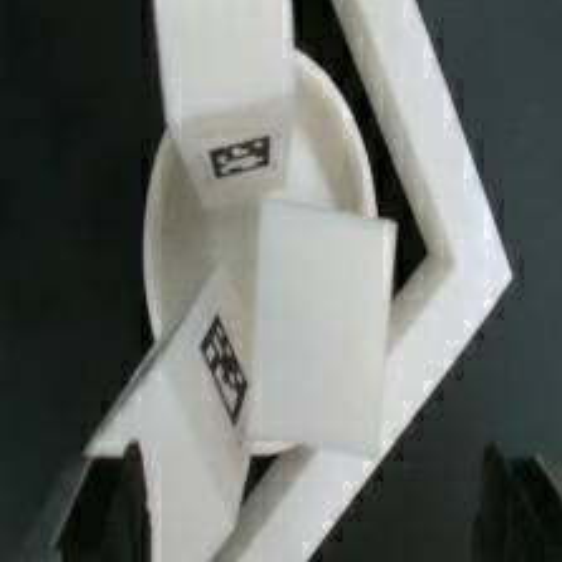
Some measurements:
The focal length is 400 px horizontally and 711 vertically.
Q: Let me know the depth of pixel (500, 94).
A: Roughly 204 mm.
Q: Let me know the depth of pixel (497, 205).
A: Roughly 207 mm.
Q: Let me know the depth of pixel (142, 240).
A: Roughly 194 mm.
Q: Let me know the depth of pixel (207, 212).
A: Roughly 190 mm.
